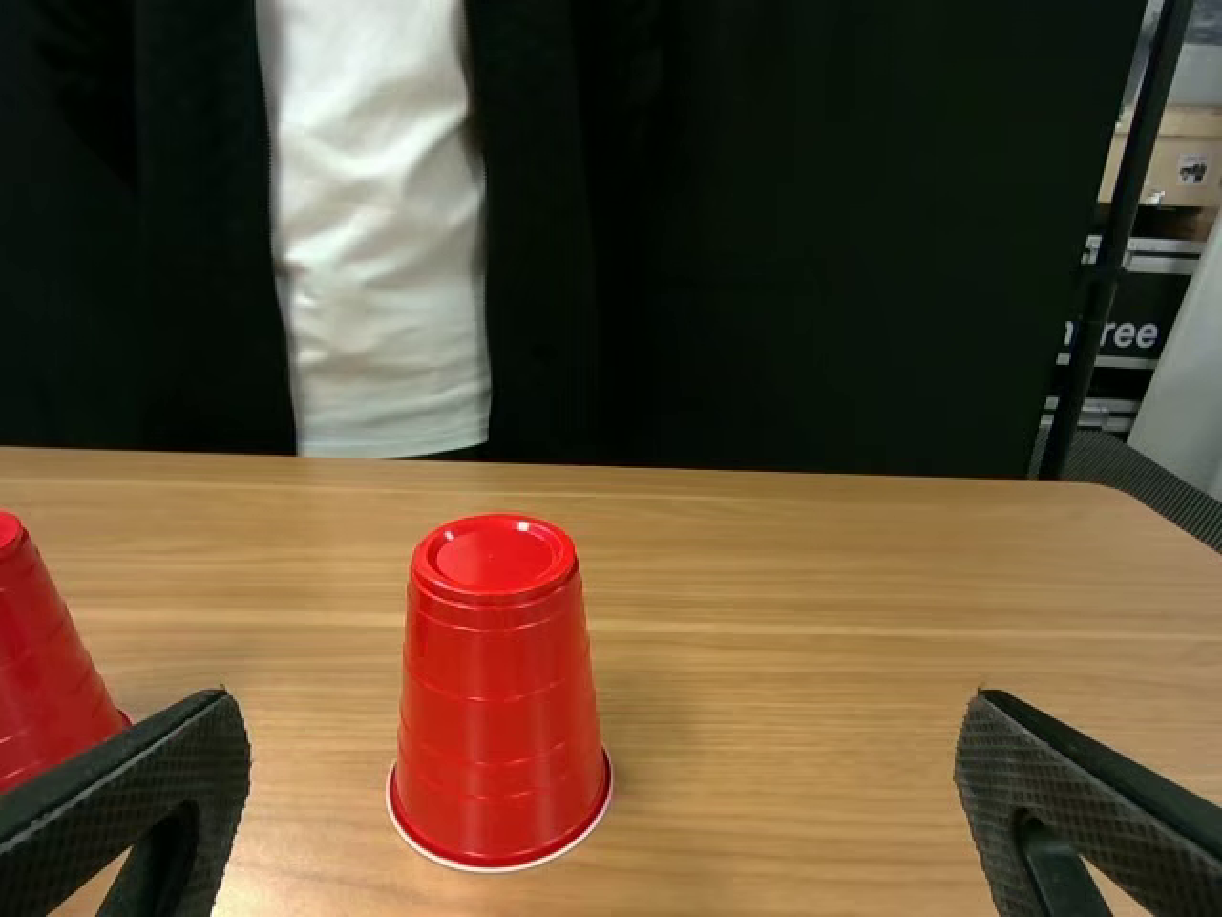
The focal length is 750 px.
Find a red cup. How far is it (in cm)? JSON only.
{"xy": [499, 784], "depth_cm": 27.3}
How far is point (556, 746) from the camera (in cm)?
27.9
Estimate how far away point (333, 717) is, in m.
0.353
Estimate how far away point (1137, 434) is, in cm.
204.8
